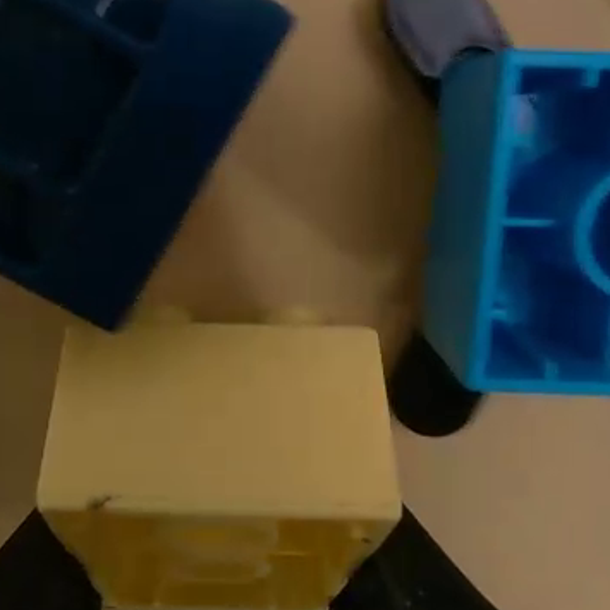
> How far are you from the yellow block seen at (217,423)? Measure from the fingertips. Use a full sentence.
From the fingertips, the distance to the yellow block seen at (217,423) comes to 0.03 m.
